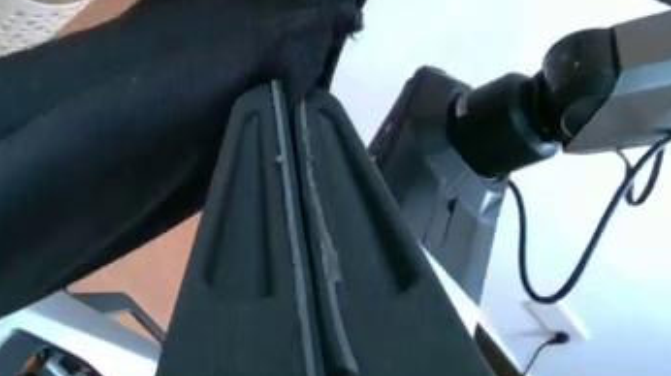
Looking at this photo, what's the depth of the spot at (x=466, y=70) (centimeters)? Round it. About 159 cm.
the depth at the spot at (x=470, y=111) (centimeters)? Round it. 60 cm or so.
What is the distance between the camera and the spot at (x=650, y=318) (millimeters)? It's about 1921 mm away.
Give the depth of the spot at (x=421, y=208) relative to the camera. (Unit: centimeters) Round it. 57 cm or so.
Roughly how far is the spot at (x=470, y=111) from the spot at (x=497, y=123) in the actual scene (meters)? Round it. ~0.03 m
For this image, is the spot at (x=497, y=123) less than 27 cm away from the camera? No
